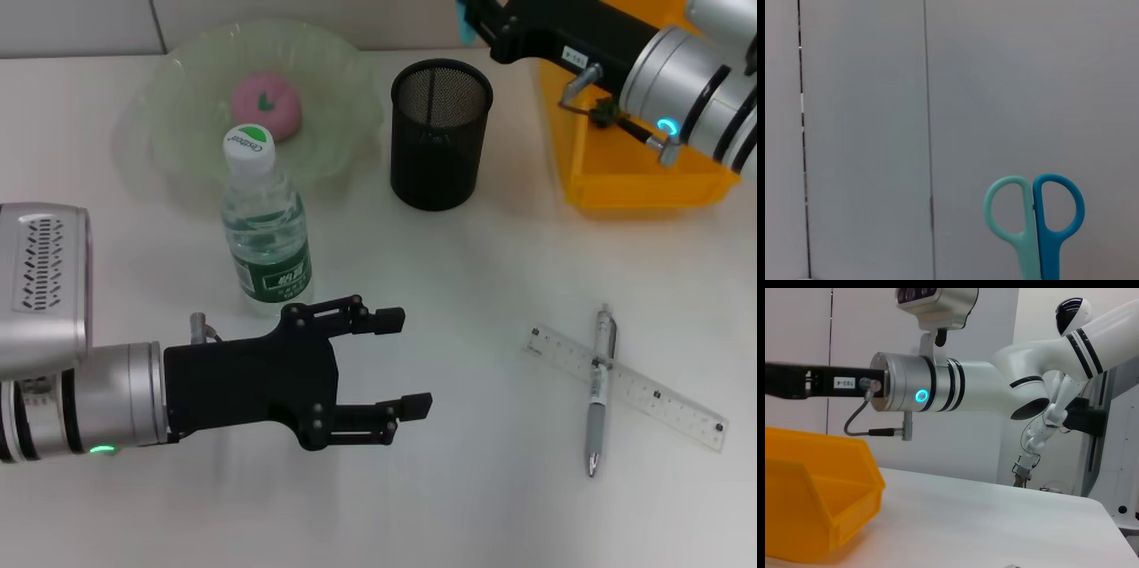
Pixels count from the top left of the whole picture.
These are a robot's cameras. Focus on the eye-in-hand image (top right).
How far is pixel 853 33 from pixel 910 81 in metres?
0.170

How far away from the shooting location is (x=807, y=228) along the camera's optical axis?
747 millimetres

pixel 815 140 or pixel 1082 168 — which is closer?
pixel 1082 168

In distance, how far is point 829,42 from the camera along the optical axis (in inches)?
25.36

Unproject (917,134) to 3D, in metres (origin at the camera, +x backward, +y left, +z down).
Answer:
(-0.497, 0.055, -0.008)

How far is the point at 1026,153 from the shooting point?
0.377 meters

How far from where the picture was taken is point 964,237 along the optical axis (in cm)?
44.4

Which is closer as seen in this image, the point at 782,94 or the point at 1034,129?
the point at 1034,129

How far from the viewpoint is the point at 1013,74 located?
391mm

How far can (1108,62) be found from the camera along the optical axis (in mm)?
325

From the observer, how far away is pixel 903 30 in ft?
1.689

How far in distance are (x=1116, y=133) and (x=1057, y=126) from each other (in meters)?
0.055

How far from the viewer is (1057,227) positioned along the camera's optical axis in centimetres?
36.6

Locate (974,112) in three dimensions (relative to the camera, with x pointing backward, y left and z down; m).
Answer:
(-0.424, -0.022, -0.034)

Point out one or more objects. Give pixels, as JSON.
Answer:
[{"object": "scissors", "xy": [1034, 228]}]

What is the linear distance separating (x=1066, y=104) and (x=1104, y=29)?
0.076m

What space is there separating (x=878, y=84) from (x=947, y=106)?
15.4 centimetres

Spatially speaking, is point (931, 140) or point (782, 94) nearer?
point (931, 140)
